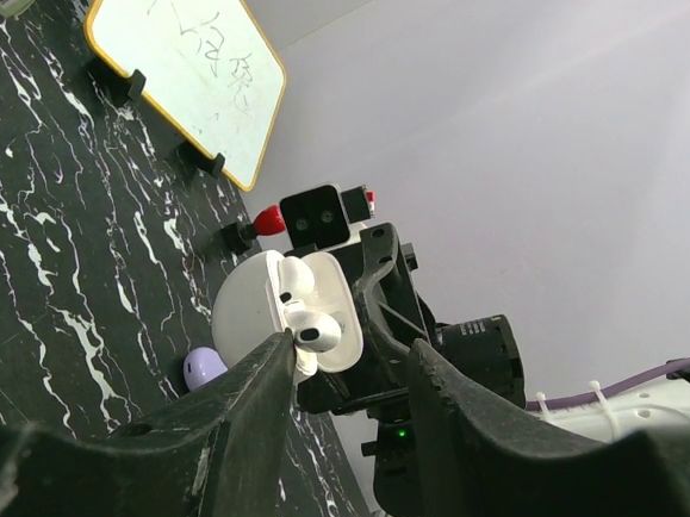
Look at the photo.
Suppose a lens blur is added that grows stronger with distance from the camera. Which of the lilac earbud near column 203, row 363 or the white earbud near column 317, row 330 would be more blurred?
the lilac earbud

Splitting the photo into two halves along a vertical line through the gripper, is the lilac earbud near column 203, row 363 missing from the right or left part?
right

Would pushing the lilac earbud near column 203, row 363 toward the gripper mean moving it rightward in the camera's view?
yes

A helper must lay a rope straight from the camera to one object. Which requires the shortest rope, the white earbud near column 317, row 330 or the lilac earbud near column 203, row 363?
the white earbud

